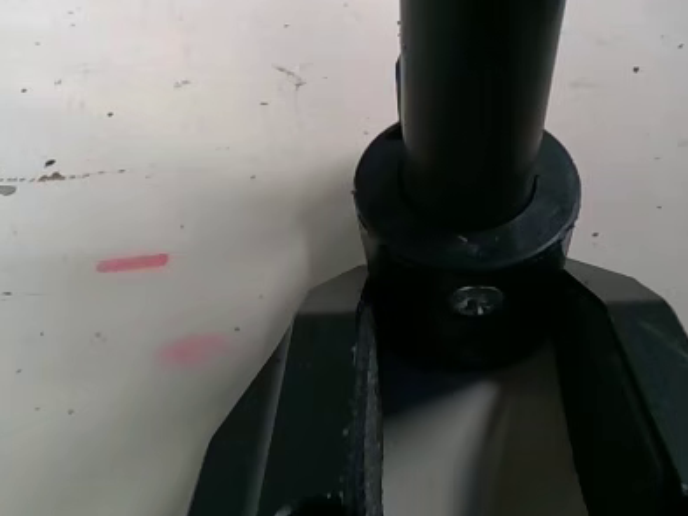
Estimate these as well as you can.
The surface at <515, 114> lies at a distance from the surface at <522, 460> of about 47 millimetres.
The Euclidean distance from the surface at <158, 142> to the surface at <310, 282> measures 45 millimetres.
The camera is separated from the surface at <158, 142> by 131 millimetres.
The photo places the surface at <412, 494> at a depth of 89 millimetres.
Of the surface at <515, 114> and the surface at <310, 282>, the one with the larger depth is the surface at <310, 282>.
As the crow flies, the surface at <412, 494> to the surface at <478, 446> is 11 millimetres.
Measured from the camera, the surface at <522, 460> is 91 millimetres away.
